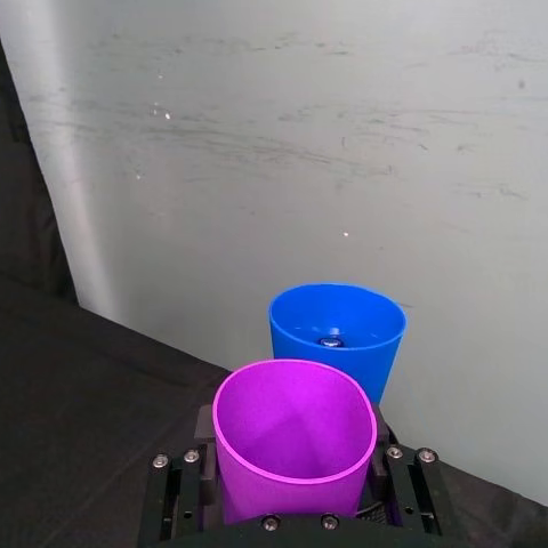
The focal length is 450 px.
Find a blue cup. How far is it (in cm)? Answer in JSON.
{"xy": [341, 325], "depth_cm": 23.7}
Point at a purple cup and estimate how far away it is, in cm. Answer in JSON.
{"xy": [293, 419], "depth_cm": 15.3}
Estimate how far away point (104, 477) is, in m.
0.338
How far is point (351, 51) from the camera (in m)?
0.545
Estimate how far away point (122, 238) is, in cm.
93.3
